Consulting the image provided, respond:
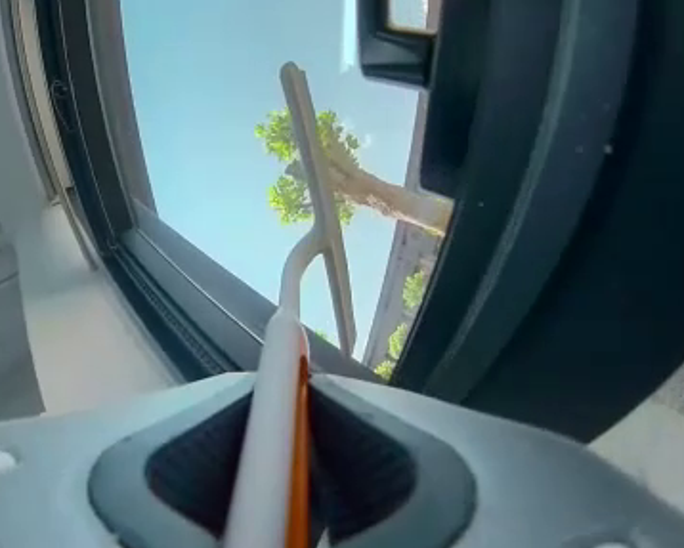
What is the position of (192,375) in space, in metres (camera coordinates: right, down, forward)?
(-0.231, 0.168, 0.417)

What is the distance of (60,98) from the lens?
328 mm

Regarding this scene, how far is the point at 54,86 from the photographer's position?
1.014ft

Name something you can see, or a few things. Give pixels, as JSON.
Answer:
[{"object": "blade", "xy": [321, 201]}]

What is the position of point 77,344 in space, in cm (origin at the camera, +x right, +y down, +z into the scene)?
(-50.3, 15.9, 42.5)

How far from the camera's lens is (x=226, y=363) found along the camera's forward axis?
39.5cm

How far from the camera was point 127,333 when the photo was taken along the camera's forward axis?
0.471m

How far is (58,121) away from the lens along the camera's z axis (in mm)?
355

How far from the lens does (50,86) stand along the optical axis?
30.6 centimetres

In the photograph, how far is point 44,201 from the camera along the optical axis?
81.4cm

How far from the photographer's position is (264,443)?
0.247 ft
